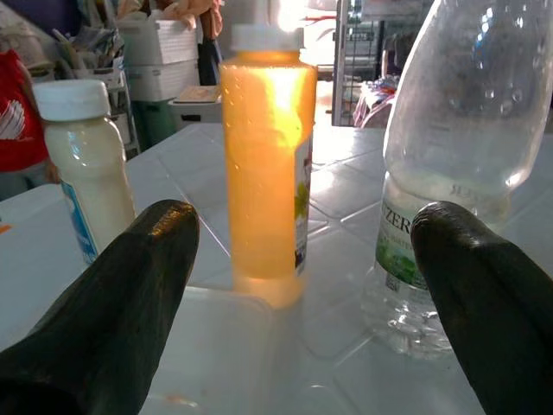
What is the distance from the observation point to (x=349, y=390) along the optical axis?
17.8 centimetres

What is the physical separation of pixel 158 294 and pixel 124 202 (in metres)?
0.167

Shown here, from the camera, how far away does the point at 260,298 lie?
0.733 ft

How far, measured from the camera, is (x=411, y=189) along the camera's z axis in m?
0.164

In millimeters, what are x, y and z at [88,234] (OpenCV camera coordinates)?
(-120, 19, 221)

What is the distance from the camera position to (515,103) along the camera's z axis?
125 mm

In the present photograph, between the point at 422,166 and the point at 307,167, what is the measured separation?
0.208 ft

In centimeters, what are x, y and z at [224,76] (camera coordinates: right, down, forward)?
(-2.7, -6.6, 17.8)

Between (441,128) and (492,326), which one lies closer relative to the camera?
(492,326)

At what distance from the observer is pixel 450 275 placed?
8.3 cm

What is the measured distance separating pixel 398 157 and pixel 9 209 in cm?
107.9

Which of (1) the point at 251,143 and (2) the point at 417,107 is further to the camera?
(1) the point at 251,143

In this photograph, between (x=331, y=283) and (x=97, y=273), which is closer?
(x=97, y=273)

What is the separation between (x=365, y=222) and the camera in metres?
0.335

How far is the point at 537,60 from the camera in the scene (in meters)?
0.119

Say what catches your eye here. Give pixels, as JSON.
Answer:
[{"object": "orange squeeze bottle", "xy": [263, 164]}]

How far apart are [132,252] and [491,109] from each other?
0.131 m

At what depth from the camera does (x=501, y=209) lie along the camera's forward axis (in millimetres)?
141
